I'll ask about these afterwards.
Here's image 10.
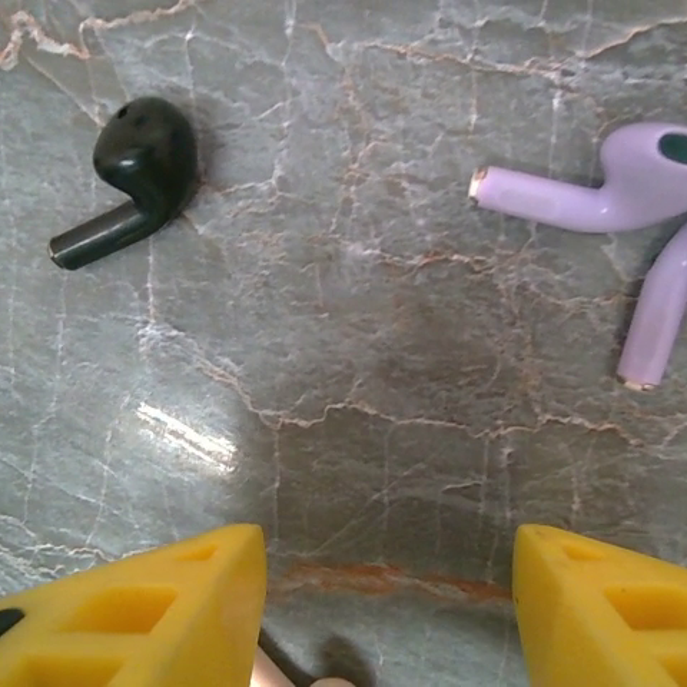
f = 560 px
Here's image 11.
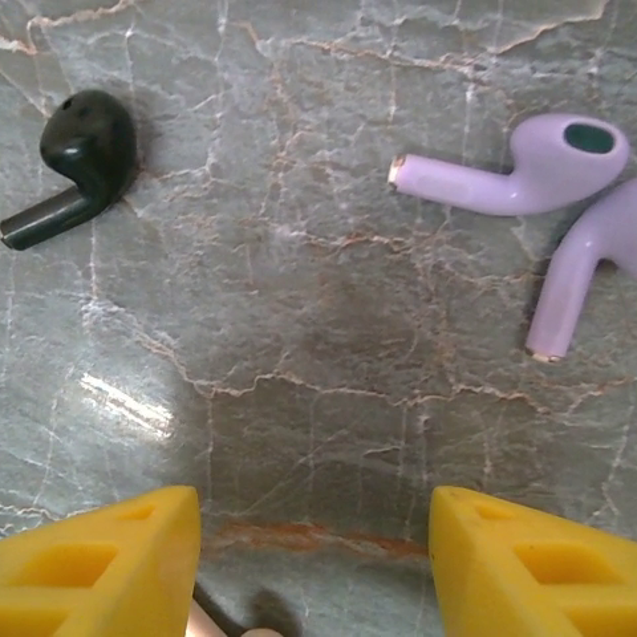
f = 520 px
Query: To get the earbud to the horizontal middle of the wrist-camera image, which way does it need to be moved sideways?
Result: right
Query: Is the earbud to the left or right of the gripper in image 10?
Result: left
